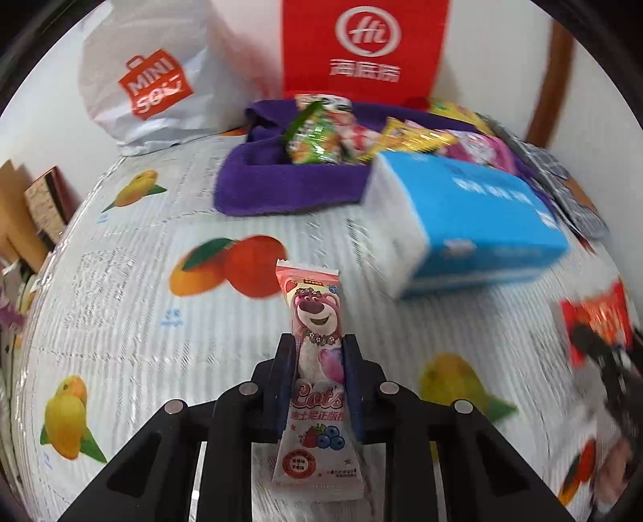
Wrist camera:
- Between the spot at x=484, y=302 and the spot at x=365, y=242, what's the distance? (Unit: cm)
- It's about 9.9 cm.
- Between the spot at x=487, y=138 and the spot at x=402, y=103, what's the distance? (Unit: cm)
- It's about 16.8 cm.
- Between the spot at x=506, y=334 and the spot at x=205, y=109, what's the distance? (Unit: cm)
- It's about 39.3 cm.
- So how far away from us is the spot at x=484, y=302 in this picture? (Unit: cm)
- I'd estimate 14.7 cm.
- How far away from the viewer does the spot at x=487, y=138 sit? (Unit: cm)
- Roughly 17.7 cm.
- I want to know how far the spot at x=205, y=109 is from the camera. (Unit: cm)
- 23.9 cm.
